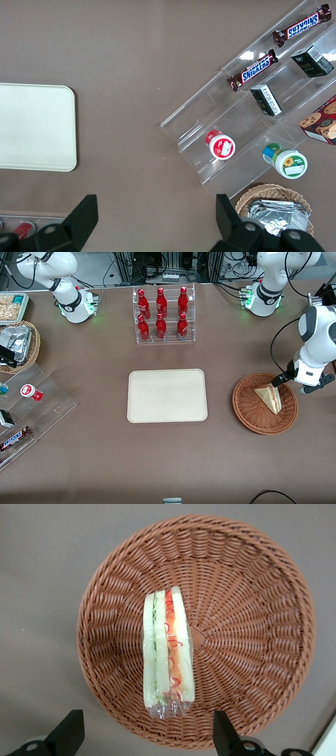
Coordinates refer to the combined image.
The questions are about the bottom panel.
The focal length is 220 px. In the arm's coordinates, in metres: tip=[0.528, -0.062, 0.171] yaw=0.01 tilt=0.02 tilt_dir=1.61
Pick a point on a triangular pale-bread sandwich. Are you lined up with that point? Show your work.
Triangular pale-bread sandwich: at (168, 655)
Where the gripper would land: (153, 691)
Error right in the image ≈ 0.014 m
Error up in the image ≈ 0.031 m
Image right, in the arm's axes = (cos(yaw), sin(yaw)) = (cos(0.01), sin(0.01)) = (1.000, 0.010)
Image up, in the arm's axes = (-sin(yaw), cos(yaw)) = (-0.010, 1.000)
Move = error right × image right + error up × image up = 0.014 × (1.000, 0.010) + 0.031 × (-0.010, 1.000) = (0.014, 0.031) m
Target = tip + move = (0.528, -0.062) + (0.014, 0.031) = (0.542, -0.031) m
Length of the move = √(0.014² + 0.031²) = 0.034 m
Lined up (within 0.02 m)? 0.034 ≥ 0.02, so no
